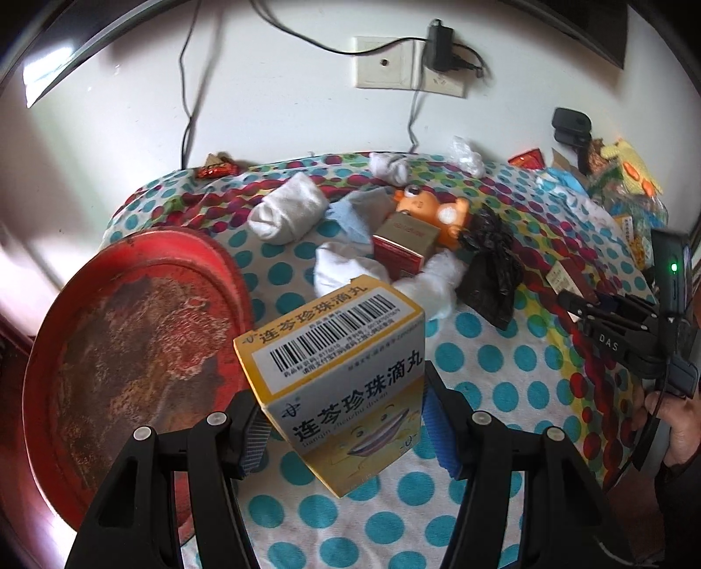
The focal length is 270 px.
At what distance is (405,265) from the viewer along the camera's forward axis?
216 mm

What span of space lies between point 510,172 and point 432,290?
0.382 meters

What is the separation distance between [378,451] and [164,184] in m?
0.455

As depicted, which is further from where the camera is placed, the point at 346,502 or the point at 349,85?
the point at 349,85

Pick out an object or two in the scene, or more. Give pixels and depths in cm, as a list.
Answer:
- dotted cloth (495,385): 17.9 cm
- yellow medicine box (338,372): 7.1 cm
- round red tray (132,350): 19.3 cm

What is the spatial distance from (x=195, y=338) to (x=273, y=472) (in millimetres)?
129

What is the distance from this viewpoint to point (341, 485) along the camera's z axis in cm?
10.0

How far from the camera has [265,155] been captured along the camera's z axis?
38.2cm

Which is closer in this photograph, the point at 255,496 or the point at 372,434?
the point at 372,434

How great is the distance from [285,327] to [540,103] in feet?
1.845

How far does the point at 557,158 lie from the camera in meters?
0.376

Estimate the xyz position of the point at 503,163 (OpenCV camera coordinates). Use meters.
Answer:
(0.299, -0.261, 0.417)

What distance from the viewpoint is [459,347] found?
20.1 cm

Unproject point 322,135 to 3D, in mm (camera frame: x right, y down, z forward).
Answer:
(-42, -254, 369)

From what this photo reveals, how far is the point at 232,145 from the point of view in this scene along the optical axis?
13.99 inches

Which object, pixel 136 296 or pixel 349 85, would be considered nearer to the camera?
pixel 136 296

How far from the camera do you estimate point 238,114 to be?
0.314 meters

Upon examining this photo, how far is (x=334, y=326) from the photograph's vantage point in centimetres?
8.0
